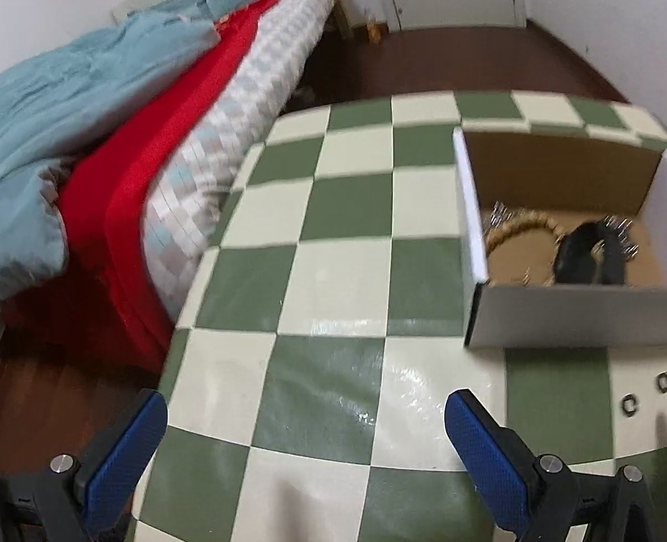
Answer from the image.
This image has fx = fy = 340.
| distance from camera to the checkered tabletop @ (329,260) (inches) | 10 |
